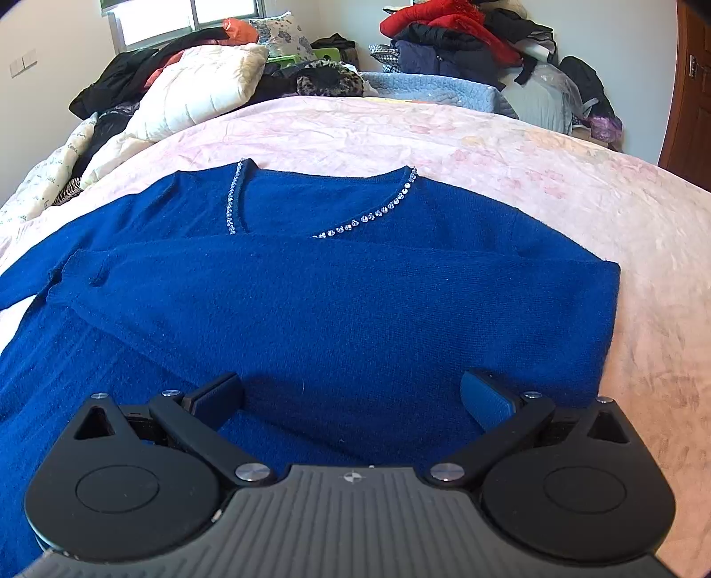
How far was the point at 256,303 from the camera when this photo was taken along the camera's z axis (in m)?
0.17

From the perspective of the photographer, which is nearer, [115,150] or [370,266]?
[370,266]

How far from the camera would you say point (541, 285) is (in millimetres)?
164

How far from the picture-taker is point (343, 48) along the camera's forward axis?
6.421ft

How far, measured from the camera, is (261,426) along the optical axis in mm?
132

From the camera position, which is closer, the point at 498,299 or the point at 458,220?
the point at 498,299

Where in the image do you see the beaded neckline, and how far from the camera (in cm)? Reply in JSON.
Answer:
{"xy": [369, 218], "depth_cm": 22.7}

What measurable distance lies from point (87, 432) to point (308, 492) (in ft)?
0.21

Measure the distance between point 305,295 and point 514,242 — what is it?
139mm

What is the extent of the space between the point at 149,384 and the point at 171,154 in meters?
0.41

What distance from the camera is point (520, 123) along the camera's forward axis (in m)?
0.40

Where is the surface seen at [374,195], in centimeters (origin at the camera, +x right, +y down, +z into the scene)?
(1.7, -7.9, 24.9)

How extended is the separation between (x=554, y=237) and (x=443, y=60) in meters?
1.37

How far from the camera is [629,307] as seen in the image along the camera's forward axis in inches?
6.18

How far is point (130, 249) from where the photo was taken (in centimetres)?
22.0

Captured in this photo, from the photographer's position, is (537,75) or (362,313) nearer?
(362,313)

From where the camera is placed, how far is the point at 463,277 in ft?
0.57

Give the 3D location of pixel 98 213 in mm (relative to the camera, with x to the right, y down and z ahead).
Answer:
(-295, -98, 292)
